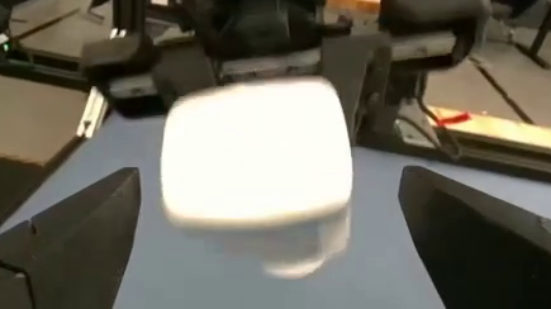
### How much should the hand move in the plane normal to the approach direction to point right at the white cap near (257, 148)?
Left: 0.2 inches and up: 0.3 inches

### What's the distance from my viewpoint to the white cap near (257, 148)?
4.5 inches

